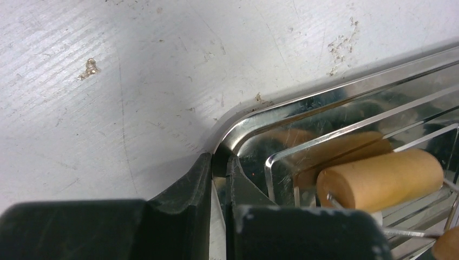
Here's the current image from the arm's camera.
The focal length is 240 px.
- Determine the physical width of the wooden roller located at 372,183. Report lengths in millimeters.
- The wooden roller located at 372,183: about 37 millimeters.
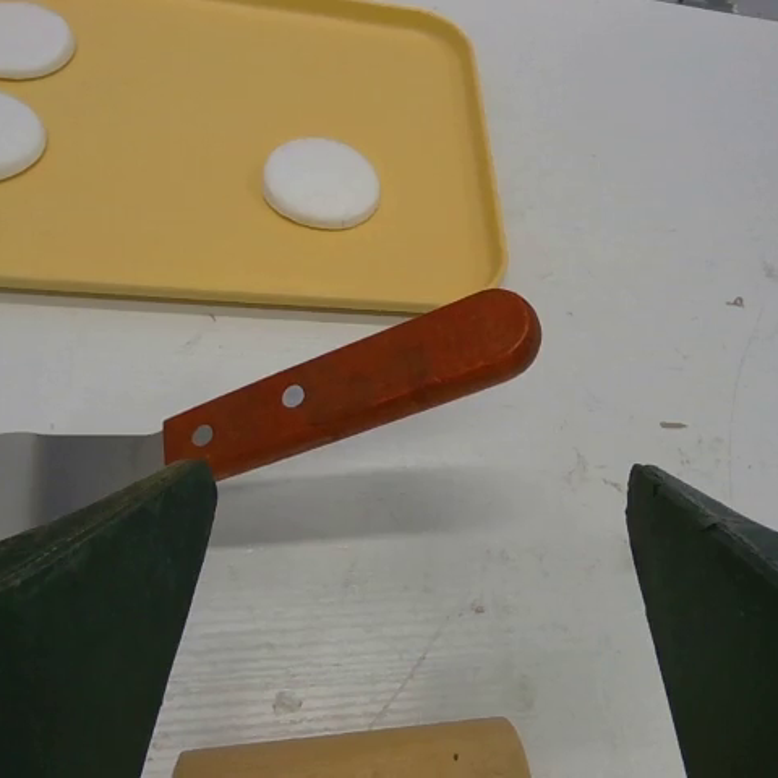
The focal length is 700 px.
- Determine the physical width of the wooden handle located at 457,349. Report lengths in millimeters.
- The wooden handle located at 457,349: about 24 millimeters.
